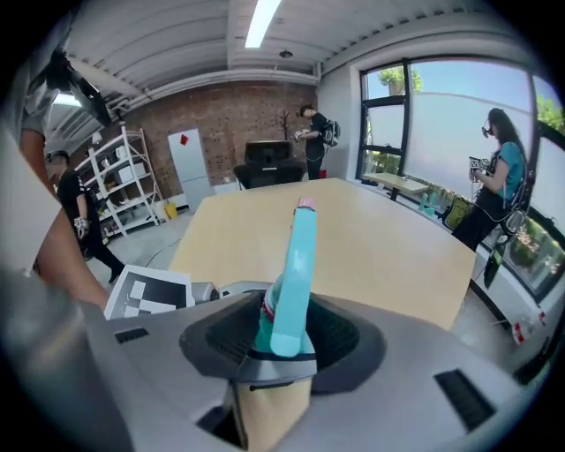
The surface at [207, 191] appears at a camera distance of 2229 millimeters.
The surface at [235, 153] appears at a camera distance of 2518 millimeters.
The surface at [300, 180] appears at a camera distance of 973 millimeters.
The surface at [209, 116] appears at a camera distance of 1958 millimeters.
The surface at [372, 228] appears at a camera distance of 432 millimeters.
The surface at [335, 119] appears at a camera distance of 2098 millimeters.
